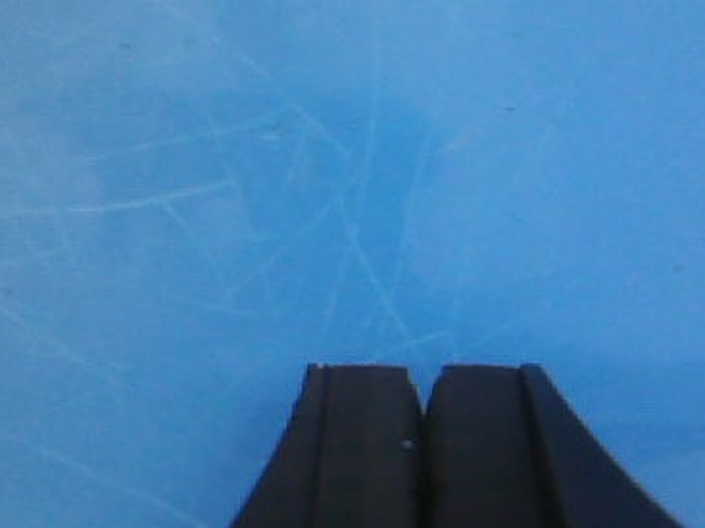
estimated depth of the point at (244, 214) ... 14.3 centimeters
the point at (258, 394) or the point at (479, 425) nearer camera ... the point at (479, 425)
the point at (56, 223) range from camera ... 14.4 centimeters
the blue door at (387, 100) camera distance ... 14.2 centimeters
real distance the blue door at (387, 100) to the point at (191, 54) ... 3.0 centimeters
